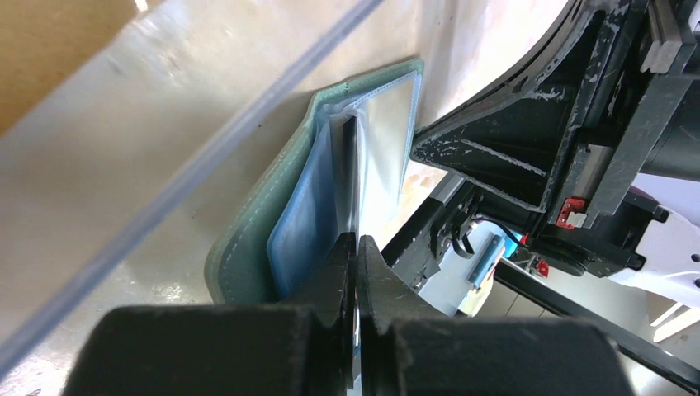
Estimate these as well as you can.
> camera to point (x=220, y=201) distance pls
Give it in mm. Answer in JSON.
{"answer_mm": 121}
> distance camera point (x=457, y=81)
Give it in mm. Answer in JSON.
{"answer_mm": 235}
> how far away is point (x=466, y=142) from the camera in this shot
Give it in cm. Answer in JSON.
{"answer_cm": 18.8}
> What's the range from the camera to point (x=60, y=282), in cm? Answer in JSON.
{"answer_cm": 9.1}
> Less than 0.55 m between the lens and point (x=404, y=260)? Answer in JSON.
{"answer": true}
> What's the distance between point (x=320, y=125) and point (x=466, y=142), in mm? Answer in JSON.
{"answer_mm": 89}
